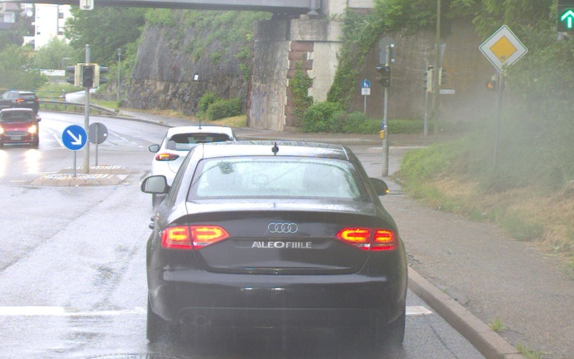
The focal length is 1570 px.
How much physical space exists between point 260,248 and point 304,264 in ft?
0.93

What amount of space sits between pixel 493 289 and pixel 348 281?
14.0 feet

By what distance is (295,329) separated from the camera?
9.69 m

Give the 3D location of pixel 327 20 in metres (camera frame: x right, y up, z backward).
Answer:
(1.93, 7.53, -75.26)

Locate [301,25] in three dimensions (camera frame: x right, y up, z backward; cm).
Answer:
(71, 748, -7662)

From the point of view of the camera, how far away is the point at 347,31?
75.6 m

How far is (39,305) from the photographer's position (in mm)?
13171

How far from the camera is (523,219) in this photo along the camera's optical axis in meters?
21.6

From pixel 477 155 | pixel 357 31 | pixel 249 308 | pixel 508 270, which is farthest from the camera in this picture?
pixel 357 31

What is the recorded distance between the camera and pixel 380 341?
982cm

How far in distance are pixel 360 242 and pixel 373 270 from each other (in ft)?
0.68

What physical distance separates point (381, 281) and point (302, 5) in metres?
69.7

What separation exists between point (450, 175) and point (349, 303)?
76.4 feet

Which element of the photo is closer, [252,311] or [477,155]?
[252,311]

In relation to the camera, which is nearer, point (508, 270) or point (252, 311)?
point (252, 311)

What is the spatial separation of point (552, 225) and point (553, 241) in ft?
1.29

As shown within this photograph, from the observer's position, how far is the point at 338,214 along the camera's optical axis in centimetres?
965

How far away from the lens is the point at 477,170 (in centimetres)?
3214

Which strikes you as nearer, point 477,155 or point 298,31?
point 477,155

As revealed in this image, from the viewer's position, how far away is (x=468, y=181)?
30.9m

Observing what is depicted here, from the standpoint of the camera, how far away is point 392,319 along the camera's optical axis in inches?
383

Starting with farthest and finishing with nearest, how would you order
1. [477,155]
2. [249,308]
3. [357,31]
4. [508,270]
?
[357,31] → [477,155] → [508,270] → [249,308]

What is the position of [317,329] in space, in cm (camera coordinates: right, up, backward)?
(18, -92, -970)
